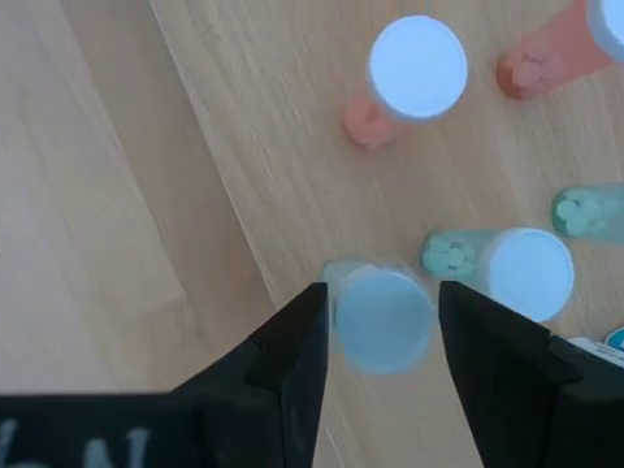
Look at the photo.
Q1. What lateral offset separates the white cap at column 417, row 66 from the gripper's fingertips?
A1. Roughly 9 mm to the right for the white cap at column 417, row 66.

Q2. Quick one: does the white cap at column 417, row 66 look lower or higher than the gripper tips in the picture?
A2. In the picture, the white cap at column 417, row 66 appears higher than the gripper tips.

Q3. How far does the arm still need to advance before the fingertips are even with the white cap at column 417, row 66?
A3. Still 23 mm.

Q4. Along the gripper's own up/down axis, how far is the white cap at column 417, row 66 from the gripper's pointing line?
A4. 57 mm up in the wrist view.

